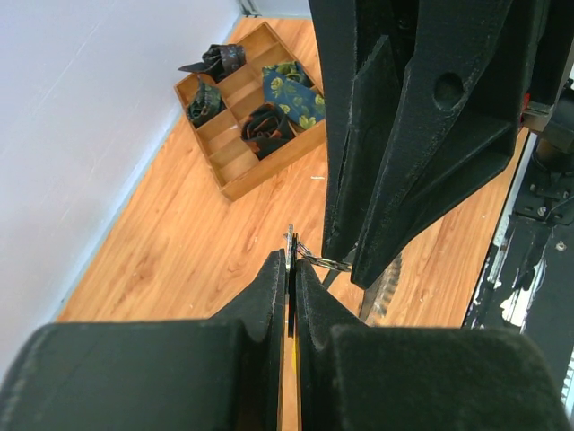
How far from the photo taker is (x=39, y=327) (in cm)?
73.2

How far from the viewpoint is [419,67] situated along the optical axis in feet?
0.302

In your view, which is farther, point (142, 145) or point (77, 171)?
point (142, 145)

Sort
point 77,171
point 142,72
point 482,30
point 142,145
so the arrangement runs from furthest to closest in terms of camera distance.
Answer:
point 142,145 > point 142,72 > point 77,171 > point 482,30

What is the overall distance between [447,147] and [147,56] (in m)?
0.805

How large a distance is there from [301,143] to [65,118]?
0.452 m

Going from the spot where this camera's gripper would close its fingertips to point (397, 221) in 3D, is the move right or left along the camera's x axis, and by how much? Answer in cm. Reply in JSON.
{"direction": "right", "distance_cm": 3.7}

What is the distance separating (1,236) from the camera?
0.627 metres

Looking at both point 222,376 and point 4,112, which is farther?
point 4,112

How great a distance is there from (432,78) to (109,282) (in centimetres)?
76.9

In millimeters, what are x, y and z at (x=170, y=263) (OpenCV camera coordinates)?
(-236, 87, 680)

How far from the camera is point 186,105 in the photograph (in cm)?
78.3

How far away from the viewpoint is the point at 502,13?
0.075 m

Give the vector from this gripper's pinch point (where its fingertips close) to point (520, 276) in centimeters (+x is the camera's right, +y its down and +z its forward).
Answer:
(30.5, 5.8, 31.3)

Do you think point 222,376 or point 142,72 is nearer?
point 222,376

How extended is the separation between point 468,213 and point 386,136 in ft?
1.481

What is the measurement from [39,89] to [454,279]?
0.752 meters

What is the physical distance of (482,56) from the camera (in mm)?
81

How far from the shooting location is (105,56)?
2.240 ft

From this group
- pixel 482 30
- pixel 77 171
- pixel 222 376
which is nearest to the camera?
pixel 222 376

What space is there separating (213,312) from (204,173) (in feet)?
0.967

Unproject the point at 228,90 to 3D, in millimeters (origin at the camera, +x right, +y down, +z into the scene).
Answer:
(-142, -284, 774)

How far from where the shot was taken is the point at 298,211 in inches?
24.53

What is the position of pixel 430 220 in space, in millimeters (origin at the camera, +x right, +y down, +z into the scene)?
(55, 1, 139)

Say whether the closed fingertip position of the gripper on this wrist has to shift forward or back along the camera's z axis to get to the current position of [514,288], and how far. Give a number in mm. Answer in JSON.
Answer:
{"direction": "forward", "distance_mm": 310}

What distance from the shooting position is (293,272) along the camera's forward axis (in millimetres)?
121

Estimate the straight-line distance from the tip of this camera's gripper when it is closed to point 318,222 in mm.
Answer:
454
